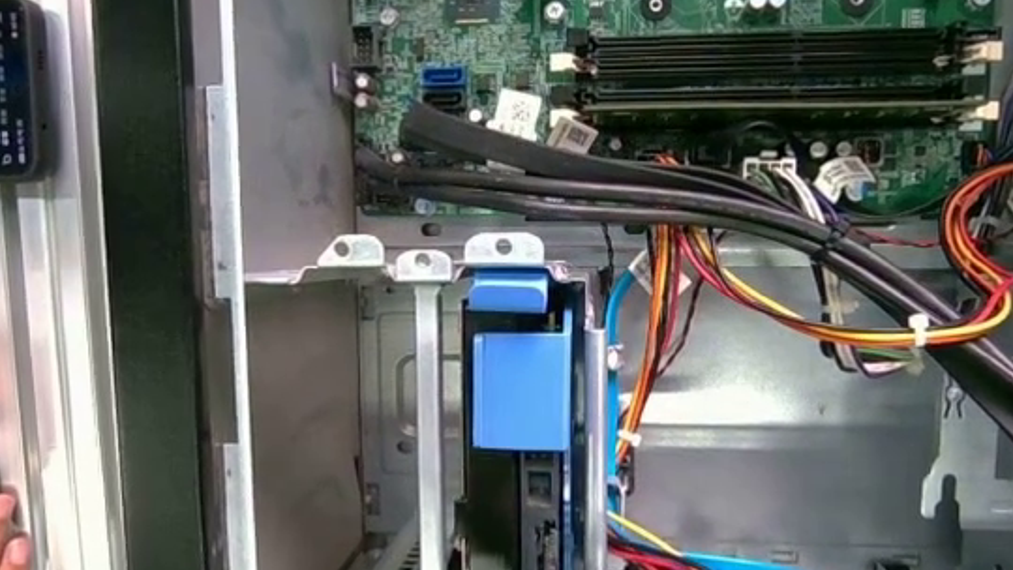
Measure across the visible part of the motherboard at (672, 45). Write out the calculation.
Real span ≈ 23.3 cm
Edge pixels: (355, 45), (995, 45)
Span in pixels = 995 − 355 = 640 px
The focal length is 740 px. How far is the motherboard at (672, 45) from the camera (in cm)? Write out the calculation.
Depth = focal length × real span / span in pixels = 740 × 23.3 / 640 = 26.9 cm
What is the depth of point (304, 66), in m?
0.26
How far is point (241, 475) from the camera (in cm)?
16.2
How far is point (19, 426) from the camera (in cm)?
35.3
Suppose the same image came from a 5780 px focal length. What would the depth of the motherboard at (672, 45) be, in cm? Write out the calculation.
Depth = focal length × real span / span in pixels = 5780 × 23.3 / 640 = 210.4 cm
